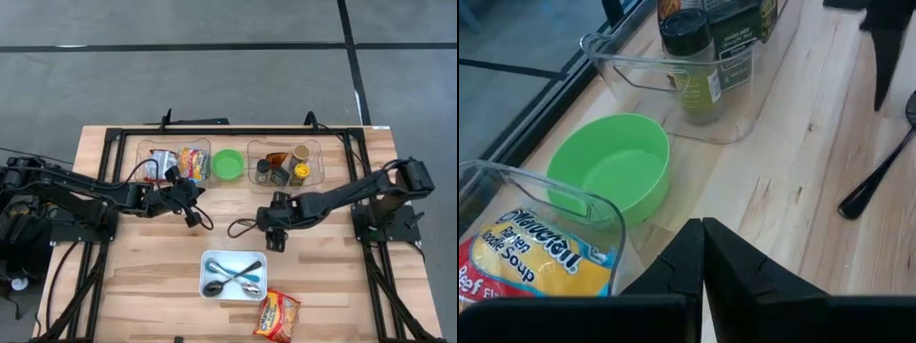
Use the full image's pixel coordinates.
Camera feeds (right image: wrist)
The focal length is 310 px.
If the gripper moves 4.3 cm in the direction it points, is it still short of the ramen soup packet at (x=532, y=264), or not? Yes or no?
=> yes
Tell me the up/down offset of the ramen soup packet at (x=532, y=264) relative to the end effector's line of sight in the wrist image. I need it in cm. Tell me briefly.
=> The ramen soup packet at (x=532, y=264) is 5.5 cm down.
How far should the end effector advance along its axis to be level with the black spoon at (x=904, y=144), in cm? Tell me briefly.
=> Roughly 16.9 cm ahead of the tips.
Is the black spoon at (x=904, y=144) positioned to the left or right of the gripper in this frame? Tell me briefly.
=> My answer: right.
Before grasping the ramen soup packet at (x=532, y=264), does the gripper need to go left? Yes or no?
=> yes
